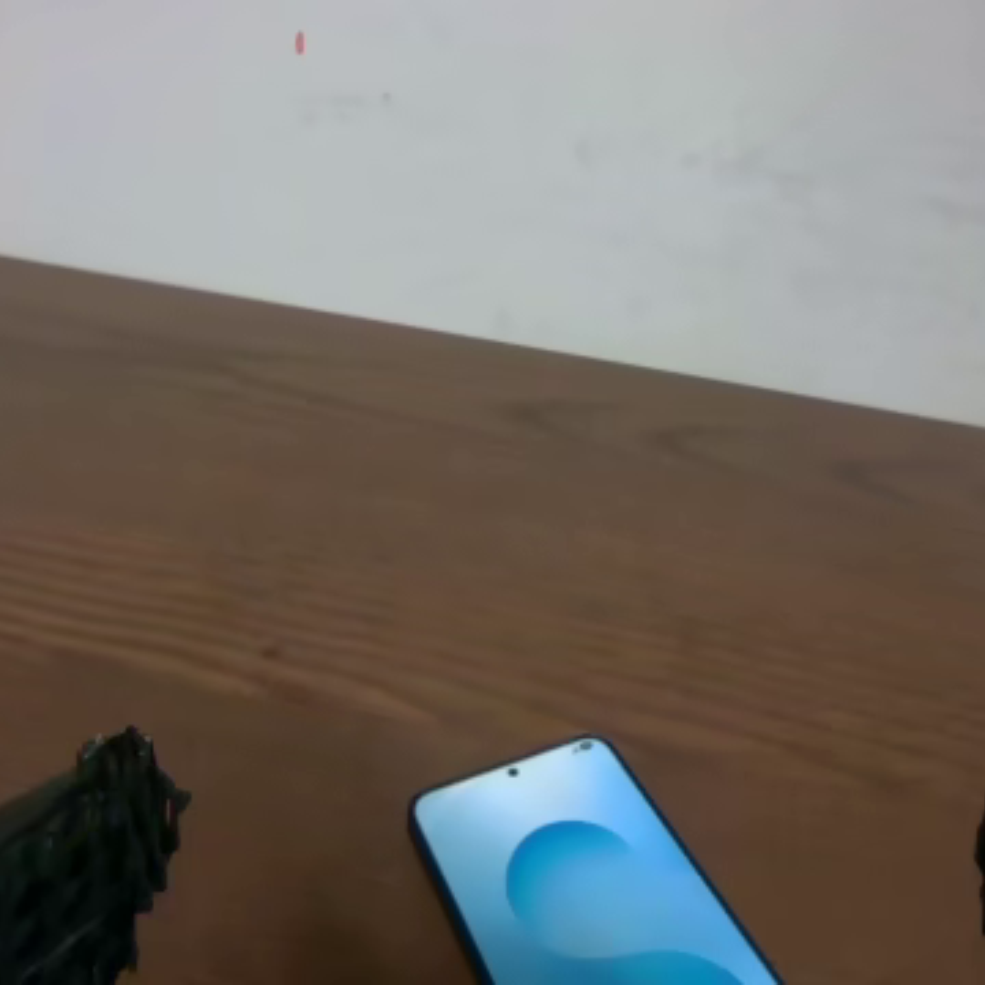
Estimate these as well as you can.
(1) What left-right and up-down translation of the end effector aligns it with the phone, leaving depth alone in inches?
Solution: 0.1 in right; 5.9 in down
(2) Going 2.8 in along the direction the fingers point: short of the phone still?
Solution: yes
